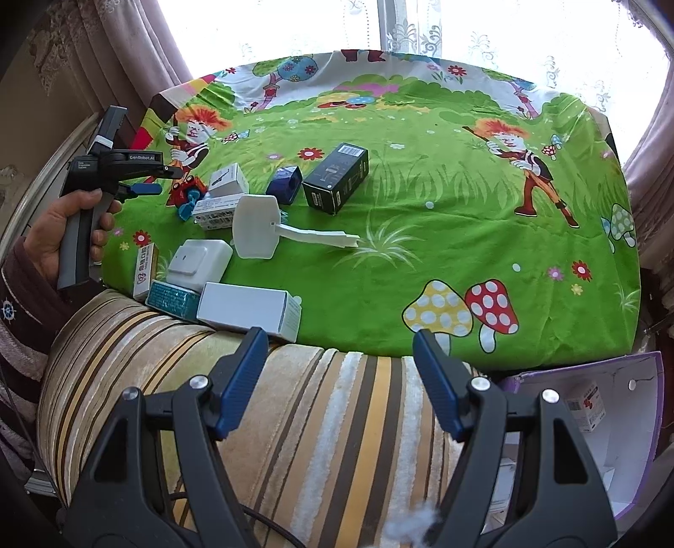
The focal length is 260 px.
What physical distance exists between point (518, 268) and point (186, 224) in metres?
0.417

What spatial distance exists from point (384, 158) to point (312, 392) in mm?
301

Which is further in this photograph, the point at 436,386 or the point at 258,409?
the point at 258,409

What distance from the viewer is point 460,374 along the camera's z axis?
7.9 centimetres

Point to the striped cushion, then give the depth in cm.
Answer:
[294,413], 13.0 cm

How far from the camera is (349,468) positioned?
0.344ft

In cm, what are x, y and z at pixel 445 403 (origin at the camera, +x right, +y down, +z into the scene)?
(3.6, 4.8, 7.3)

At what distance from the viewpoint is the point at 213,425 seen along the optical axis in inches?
2.39

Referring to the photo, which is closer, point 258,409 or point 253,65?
point 258,409

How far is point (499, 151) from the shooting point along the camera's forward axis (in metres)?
0.329

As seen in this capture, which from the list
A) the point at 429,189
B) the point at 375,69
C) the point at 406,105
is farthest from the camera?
the point at 375,69

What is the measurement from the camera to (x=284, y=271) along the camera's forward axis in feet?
0.854

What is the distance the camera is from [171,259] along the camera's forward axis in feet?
0.950

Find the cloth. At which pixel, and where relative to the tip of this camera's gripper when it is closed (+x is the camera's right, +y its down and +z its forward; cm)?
[421,210], offset (8.9, -9.4, 14.9)

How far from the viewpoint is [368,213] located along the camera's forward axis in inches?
11.17

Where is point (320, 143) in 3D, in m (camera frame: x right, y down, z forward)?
(-0.032, -0.182, 0.371)

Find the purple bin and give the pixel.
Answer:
(644, 421)

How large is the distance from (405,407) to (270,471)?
3.47 inches

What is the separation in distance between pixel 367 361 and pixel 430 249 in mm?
134

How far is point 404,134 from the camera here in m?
0.363
